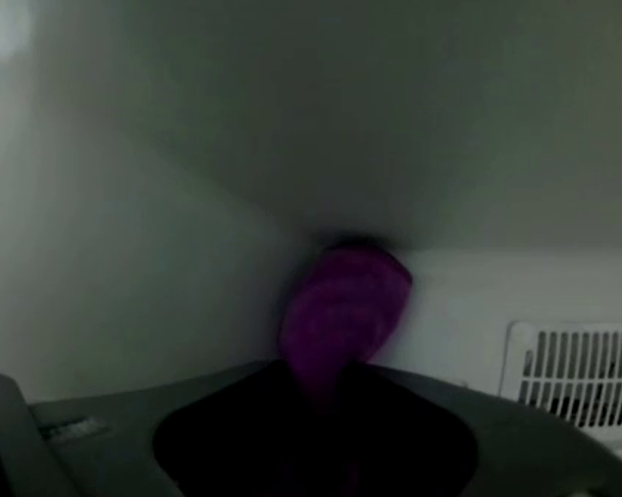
the purple cloth near (344, 302) distance from the point at (297, 361):
3.7 centimetres
more remote of the point at (398, 343) and the point at (488, 250):
the point at (398, 343)
the purple cloth near (344, 302) depth (from camera):
10.9 centimetres
the point at (507, 274) depth estimate:
9.0 centimetres
the point at (460, 391) or the point at (297, 361) farther away:
the point at (297, 361)
the point at (339, 293) distance from viewpoint:
11.0 centimetres
